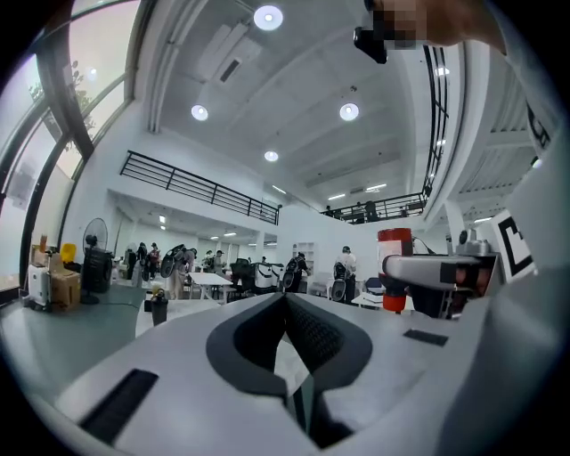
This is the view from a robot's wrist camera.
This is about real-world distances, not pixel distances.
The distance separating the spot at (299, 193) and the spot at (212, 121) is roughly 5.48 m.
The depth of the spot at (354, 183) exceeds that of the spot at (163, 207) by 3.69 m.
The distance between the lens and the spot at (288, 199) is 8.11 m.
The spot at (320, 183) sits 7.07 m from the camera.
